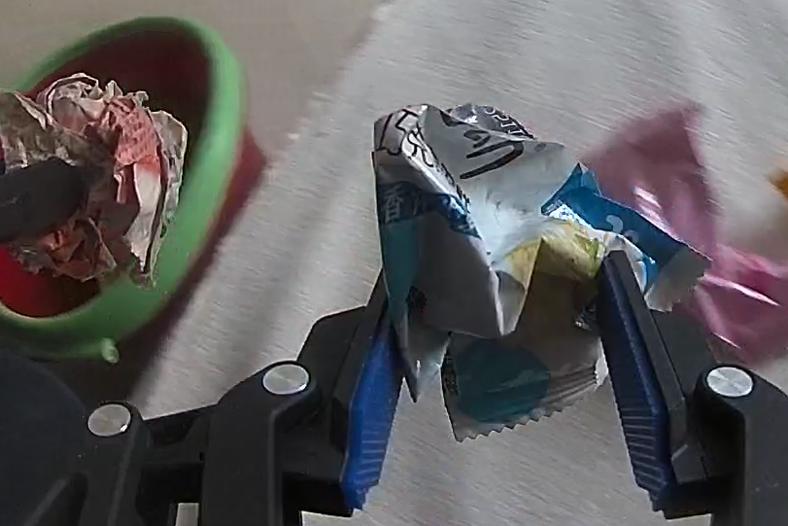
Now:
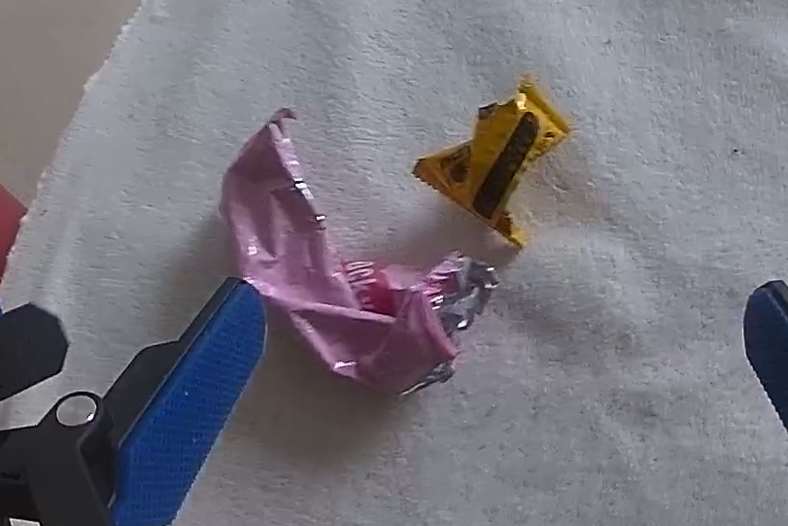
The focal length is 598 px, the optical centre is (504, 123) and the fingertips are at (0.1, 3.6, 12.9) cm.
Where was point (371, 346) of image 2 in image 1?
[754, 321]
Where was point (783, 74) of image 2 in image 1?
out of view
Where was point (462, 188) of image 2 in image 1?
out of view
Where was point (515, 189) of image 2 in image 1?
out of view
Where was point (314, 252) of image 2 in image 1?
[706, 232]
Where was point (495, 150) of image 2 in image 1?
out of view
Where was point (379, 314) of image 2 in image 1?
[762, 295]
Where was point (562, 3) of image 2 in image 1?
out of view
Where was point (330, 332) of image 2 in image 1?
[723, 304]
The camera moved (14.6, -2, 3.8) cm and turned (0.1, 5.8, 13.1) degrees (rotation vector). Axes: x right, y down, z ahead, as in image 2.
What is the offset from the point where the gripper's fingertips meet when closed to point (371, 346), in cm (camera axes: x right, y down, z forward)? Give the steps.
In image 1: (754, 321)
Lens distortion: too large to triangulate
Depth by eye ≈ 20.2 cm
Right of the camera ≈ -4.8 cm
Down from the camera ≈ 8.1 cm
From the fingertips = (right, down, depth) − fingertips = (-4.8, 8.1, 20.2) − (0.1, 3.6, 12.9) = (-4.9, 4.5, 7.3) cm
Is that point where the fingertips would close? no
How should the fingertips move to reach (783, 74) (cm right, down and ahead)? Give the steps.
In image 1: out of view, so can't triangulate
Depth by eye ≈ 27.3 cm
Right of the camera ≈ 13.9 cm
Down from the camera ≈ -2.4 cm
From the fingertips = (right, down, depth) − fingertips = (13.9, -2.4, 27.3) − (0.1, 3.6, 12.9) = (13.8, -6.0, 14.4) cm
Is that point where the fingertips would close? no
